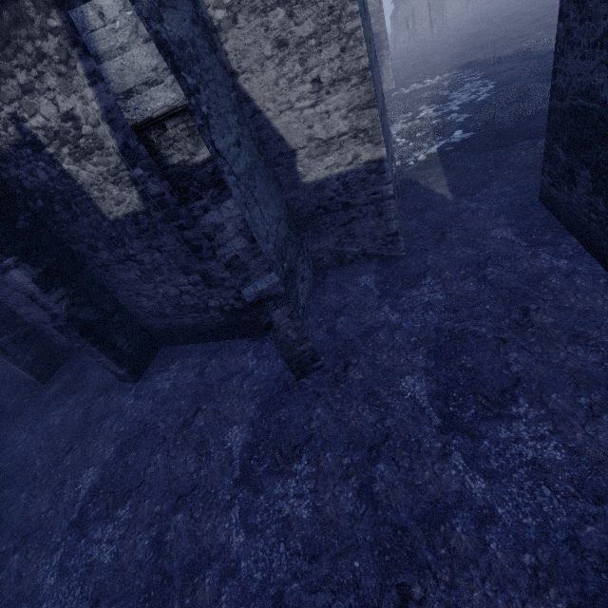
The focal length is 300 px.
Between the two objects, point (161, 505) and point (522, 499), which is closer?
point (522, 499)

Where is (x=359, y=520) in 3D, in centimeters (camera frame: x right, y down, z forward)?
(73, 283, 398)

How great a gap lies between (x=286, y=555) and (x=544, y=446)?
3602 mm

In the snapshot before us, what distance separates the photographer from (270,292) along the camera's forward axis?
4.81 m

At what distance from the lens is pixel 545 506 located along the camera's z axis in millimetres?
3439

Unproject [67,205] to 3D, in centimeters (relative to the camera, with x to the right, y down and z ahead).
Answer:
(-468, -195, 602)

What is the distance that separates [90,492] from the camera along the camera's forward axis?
19.3 feet

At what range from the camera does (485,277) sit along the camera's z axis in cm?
636

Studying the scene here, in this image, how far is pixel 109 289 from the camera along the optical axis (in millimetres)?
7539

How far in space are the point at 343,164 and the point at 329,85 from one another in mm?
1483

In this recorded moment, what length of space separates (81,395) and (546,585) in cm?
1022

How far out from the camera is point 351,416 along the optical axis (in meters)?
5.11

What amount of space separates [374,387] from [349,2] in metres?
6.47

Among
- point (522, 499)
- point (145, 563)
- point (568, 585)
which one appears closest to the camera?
point (568, 585)

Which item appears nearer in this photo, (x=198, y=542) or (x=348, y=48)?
(x=198, y=542)

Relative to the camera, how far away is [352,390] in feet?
17.9

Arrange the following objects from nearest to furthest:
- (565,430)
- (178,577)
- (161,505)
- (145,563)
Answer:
1. (565,430)
2. (178,577)
3. (145,563)
4. (161,505)

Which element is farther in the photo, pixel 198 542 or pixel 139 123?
pixel 198 542

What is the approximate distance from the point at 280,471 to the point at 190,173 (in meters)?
4.55

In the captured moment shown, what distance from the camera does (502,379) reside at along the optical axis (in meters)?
4.67

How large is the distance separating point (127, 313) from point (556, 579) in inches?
357

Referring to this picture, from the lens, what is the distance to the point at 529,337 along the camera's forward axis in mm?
5020

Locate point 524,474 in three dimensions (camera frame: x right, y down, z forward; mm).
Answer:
(2703, 2087, 3721)
